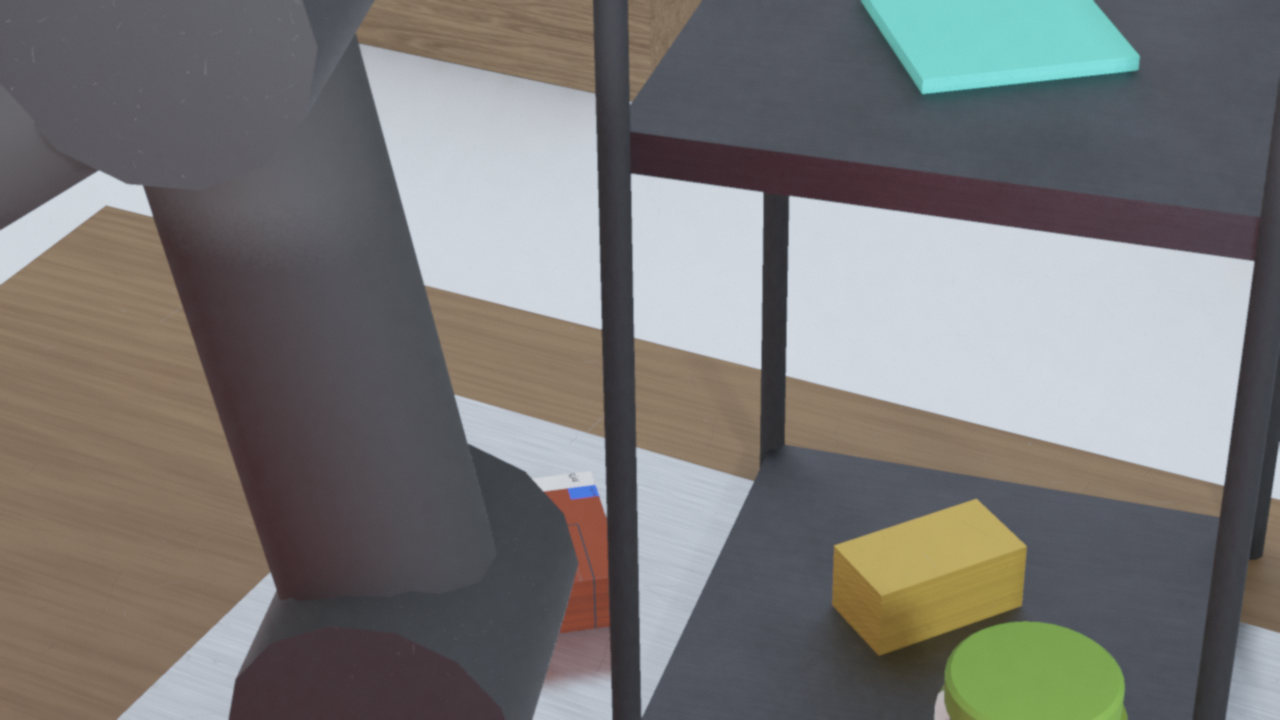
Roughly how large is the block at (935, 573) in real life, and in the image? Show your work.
Actual size ≈ 9.1 cm
Opposite edges: (835, 607), (1024, 544)
Apparent size = √((1024 - 835)² + (607 - 544)²) = 199 px
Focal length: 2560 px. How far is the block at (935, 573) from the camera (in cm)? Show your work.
Depth = focal length · actual size / apparent size = 2560 · 9.1 / 199 = 117.1 cm
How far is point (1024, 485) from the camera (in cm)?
126.4
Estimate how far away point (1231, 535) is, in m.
0.946
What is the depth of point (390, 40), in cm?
319.3
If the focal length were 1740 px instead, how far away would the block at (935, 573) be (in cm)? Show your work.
Depth = focal length · actual size / apparent size = 1740 · 9.1 / 199 = 79.6 cm
